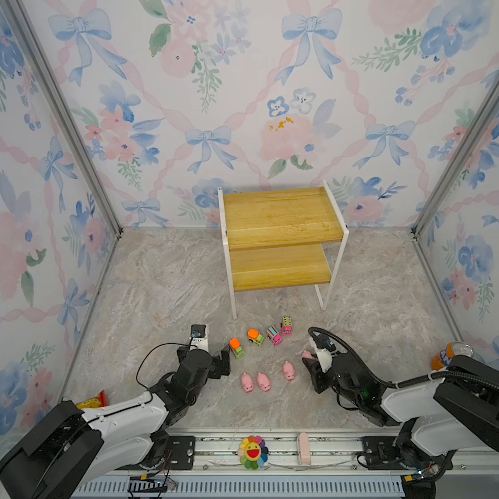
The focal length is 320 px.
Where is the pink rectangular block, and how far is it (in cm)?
(305, 458), 73.2 cm
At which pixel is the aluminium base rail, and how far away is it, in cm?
(355, 465), 73.6 cm
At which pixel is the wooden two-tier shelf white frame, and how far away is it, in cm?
(269, 233), 76.1 cm
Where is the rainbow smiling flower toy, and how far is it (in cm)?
(253, 451), 75.1 cm
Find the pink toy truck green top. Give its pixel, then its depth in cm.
(287, 328), 93.3 cm
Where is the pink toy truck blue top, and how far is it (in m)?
(272, 333), 0.922 m
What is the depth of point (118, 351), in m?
0.921
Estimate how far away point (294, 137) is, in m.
0.974
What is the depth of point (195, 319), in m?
0.985
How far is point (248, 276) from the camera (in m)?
0.893
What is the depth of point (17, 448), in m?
0.439
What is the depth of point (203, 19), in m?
0.749
